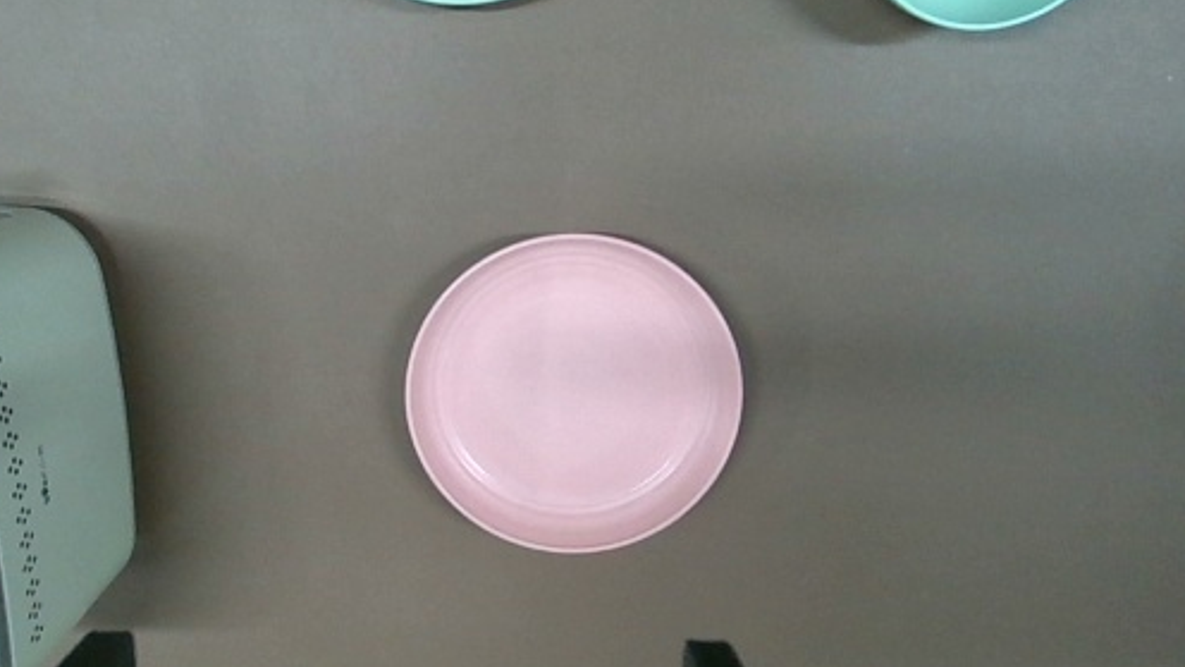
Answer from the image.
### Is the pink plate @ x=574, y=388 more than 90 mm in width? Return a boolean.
True

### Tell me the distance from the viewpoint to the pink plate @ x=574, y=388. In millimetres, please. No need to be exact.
Roughly 570 mm

